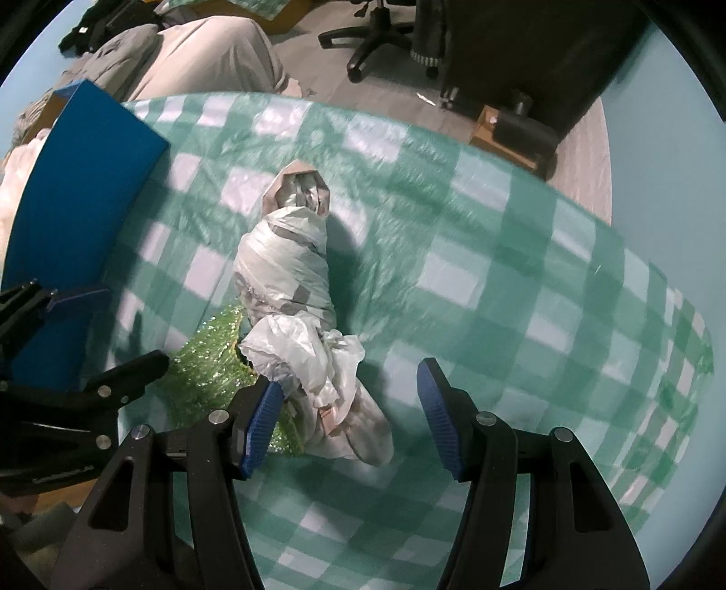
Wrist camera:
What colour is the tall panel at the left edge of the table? Blue
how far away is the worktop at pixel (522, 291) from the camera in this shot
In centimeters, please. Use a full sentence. The depth of the worktop at pixel (522, 291) is 13.9cm.
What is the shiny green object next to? It is next to the crumpled white bundle, partly underneath it.
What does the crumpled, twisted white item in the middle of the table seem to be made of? Thin plastic, like a bag
